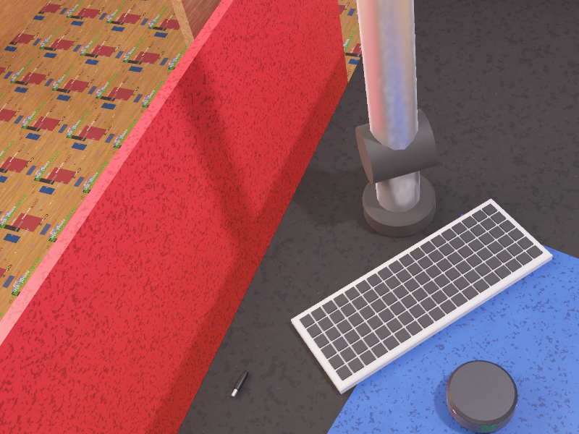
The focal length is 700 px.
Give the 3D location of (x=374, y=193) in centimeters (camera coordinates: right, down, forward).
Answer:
(13.1, -3.6, 107.7)

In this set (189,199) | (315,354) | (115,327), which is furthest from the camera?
(189,199)

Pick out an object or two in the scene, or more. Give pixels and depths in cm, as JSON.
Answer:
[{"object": "keyboard", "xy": [418, 294], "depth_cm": 97.9}, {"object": "can", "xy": [481, 396], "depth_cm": 85.8}, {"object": "plug", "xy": [239, 383], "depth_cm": 95.1}]

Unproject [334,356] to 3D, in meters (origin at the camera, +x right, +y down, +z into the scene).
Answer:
(0.060, 0.188, 0.942)

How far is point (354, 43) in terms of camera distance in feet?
8.718

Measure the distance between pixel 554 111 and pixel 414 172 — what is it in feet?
1.102

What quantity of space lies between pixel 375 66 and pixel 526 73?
507mm

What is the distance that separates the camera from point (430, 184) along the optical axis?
3.527 feet

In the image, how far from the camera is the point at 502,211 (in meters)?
1.044

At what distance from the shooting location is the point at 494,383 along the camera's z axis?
86.6 cm

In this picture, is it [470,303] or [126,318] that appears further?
[126,318]

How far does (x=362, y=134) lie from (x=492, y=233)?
249 millimetres

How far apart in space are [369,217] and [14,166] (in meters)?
1.871

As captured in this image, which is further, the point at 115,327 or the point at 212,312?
the point at 212,312

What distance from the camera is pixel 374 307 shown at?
3.208 feet

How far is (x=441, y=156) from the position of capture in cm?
114.6

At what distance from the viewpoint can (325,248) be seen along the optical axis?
1073mm

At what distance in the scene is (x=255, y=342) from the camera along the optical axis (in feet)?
3.262
